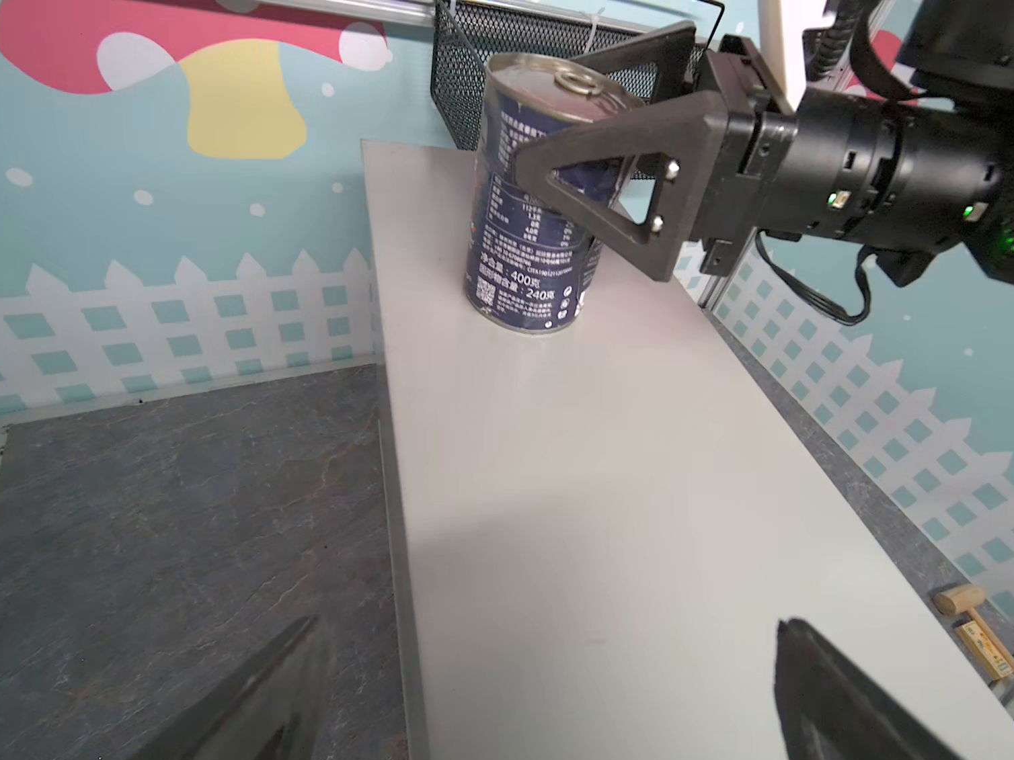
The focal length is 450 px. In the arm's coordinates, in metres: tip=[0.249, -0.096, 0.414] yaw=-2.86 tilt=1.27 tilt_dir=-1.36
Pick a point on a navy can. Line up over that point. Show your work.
Navy can: at (534, 256)
Spot straight below the gripper: (503, 719)
Offset right in the image ≈ -0.002 m
Offset up in the image ≈ 0.168 m
Image right, in the arm's axes = (cos(yaw), sin(yaw)) = (cos(-2.86), sin(-2.86)) = (-0.961, -0.278)
Image up, in the arm's axes = (-sin(yaw), cos(yaw)) = (0.278, -0.961)
Move = offset right × image right + offset up × image up = -0.002 × (-0.961, -0.278) + 0.168 × (0.278, -0.961) = (0.049, -0.161) m
Target = tip + move = (0.249, -0.096) + (0.049, -0.161) = (0.298, -0.257) m
Distance to move = √(0.049² + (-0.161)²) = 0.168 m
Lined up before the move (within 0.02 m)? 0.168 ≥ 0.02, so no
